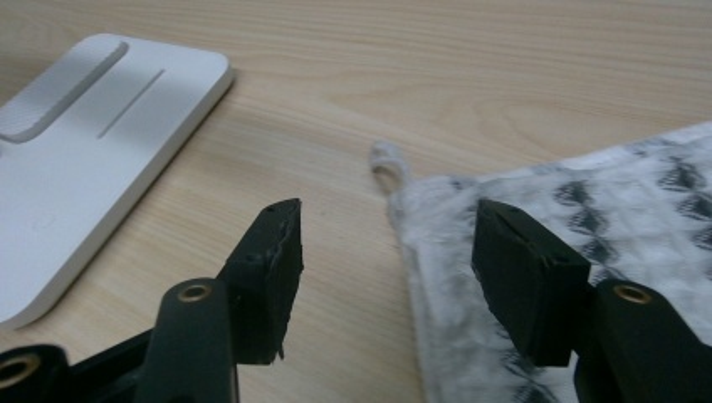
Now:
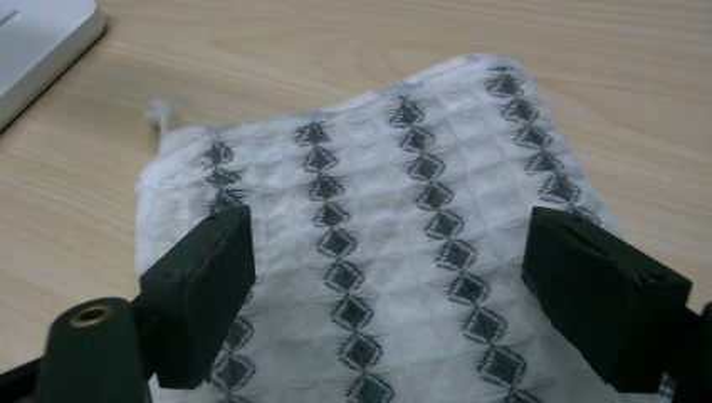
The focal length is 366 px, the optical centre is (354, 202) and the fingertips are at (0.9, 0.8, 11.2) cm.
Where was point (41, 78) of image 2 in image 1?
[182, 134]
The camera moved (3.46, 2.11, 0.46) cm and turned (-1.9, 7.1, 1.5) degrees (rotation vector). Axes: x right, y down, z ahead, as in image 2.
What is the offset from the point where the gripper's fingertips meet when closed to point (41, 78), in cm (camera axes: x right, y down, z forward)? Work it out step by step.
In image 1: (182, 134)
Lens distortion: small
Corrected for the turn = (182, 134) rotated by (1.9, -7.1, -1.5) degrees = (119, 122)
Shift in x = 119 − 41 = 78 px
Pixels from centre = 119 − 354 = -235 px
Depth = (focal length × move right − pixels from centre × move ahead) ÷ shift = (366 × 3.46 − (-235) × 0.46) ÷ 78 = (1266.36 − (-108.1)) ÷ 78 = 1374.46 ÷ 78 = 17.6 cm
Right of the camera ≈ -15.2 cm
Down from the camera ≈ -6.1 cm
Offset = (right, down, depth) − fingertips = (-15.2, -6.1, 17.6) − (0.9, 0.8, 11.2) = (-16.1, -6.9, 6.4) cm
Would the fingertips close on that exact spot? no
